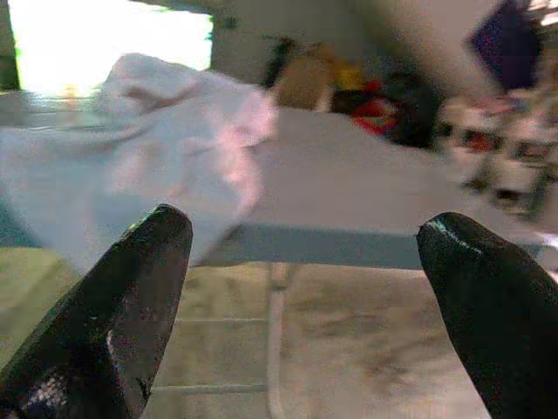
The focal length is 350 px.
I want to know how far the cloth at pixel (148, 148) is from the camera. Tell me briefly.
29.1 cm.
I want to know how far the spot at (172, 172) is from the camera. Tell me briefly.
27.7 cm.
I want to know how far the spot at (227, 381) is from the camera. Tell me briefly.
97.4 cm.
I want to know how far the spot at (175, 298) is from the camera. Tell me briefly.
8.7 cm.
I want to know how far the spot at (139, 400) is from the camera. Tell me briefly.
6.6 cm.
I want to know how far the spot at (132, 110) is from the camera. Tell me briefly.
33.3 cm.
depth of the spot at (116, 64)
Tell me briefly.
Approximately 39.3 cm.
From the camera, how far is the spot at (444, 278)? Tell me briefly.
The depth is 8.8 cm.
